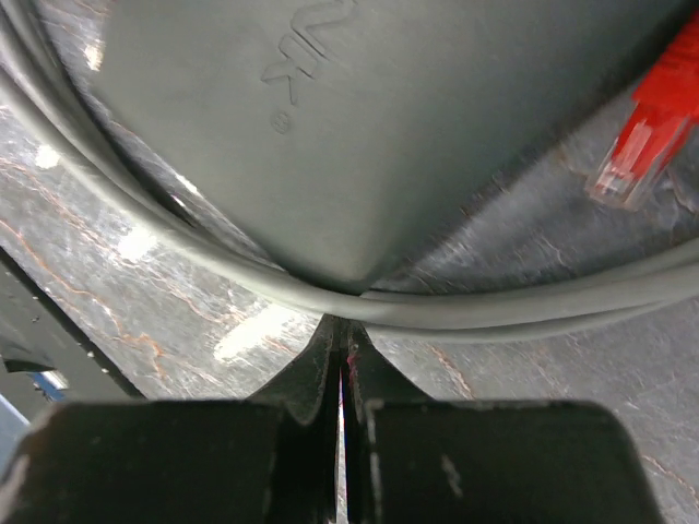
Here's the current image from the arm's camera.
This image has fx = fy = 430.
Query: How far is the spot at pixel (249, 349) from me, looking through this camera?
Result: approximately 18.8 cm
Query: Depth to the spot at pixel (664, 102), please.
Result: approximately 9.0 cm
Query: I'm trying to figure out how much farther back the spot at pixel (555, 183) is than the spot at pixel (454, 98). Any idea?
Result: approximately 2.5 cm
